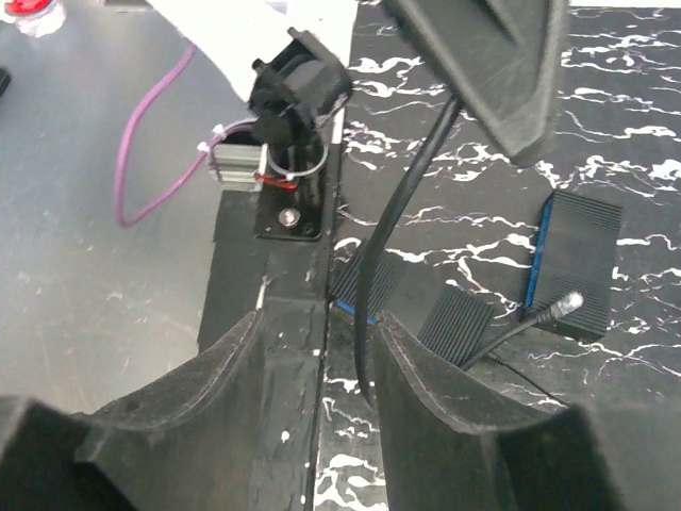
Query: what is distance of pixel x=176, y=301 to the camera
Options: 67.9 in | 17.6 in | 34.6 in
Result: 17.6 in
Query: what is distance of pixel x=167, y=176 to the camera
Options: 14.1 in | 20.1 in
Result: 20.1 in
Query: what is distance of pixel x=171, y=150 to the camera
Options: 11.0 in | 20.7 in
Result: 20.7 in
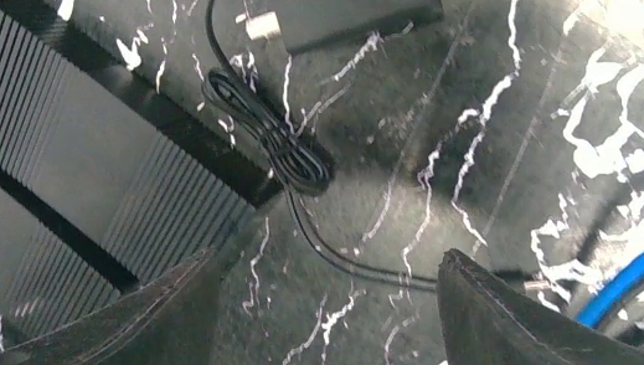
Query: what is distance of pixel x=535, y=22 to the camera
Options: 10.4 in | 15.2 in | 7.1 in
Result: 7.1 in
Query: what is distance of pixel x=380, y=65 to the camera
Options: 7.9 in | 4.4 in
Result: 7.9 in
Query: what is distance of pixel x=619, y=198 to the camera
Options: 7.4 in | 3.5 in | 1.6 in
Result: 7.4 in
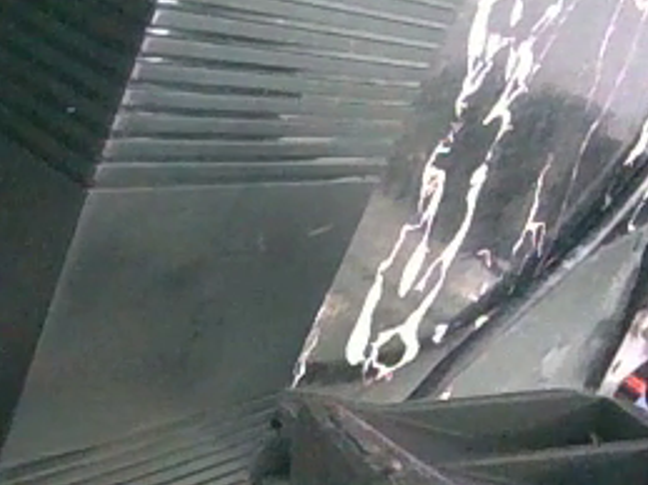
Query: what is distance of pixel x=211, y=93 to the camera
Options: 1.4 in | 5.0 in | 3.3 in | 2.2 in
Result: 5.0 in
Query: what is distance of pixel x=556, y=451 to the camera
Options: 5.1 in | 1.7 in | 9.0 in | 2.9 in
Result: 9.0 in
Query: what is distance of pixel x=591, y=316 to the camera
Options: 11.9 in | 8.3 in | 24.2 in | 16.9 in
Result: 16.9 in
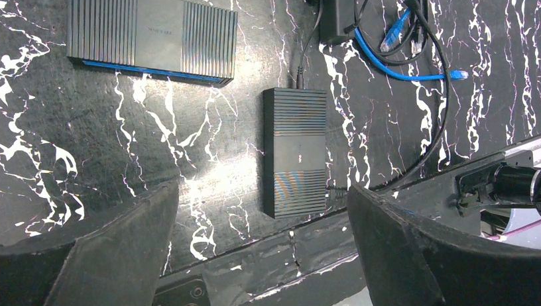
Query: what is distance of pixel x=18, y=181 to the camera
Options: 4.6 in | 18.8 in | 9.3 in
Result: 9.3 in
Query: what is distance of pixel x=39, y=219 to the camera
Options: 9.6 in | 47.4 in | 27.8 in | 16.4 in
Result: 9.6 in
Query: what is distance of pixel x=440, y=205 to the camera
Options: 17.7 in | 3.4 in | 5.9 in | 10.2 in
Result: 17.7 in
